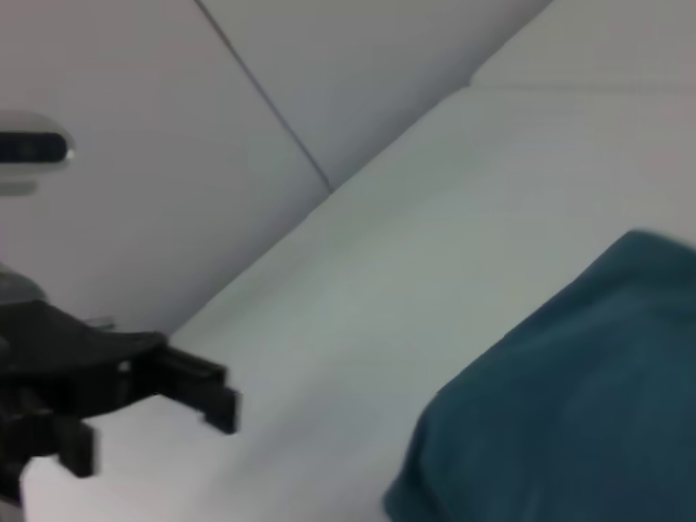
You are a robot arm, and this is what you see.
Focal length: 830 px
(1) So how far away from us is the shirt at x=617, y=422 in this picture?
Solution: Close to 38.7 cm.
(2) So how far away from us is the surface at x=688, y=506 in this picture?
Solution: Close to 33.3 cm.
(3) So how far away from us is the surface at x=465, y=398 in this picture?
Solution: Close to 46.0 cm.
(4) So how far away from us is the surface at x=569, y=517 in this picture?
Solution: Close to 36.1 cm.
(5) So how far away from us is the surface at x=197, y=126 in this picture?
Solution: Close to 82.8 cm.
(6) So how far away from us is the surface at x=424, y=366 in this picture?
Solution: Close to 52.4 cm.
